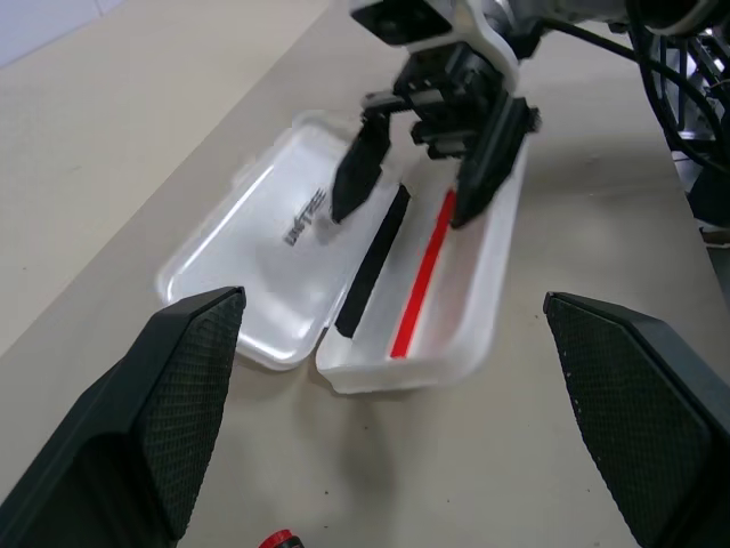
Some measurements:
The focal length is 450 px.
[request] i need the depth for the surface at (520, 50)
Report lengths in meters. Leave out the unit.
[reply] 0.239
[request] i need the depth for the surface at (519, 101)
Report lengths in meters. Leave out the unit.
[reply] 0.212
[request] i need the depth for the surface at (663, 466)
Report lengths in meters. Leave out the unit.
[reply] 0.064
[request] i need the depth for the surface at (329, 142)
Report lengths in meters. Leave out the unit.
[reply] 0.296
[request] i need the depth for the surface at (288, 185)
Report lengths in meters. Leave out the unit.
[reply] 0.269
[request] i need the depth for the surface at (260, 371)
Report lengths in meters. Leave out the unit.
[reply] 0.235
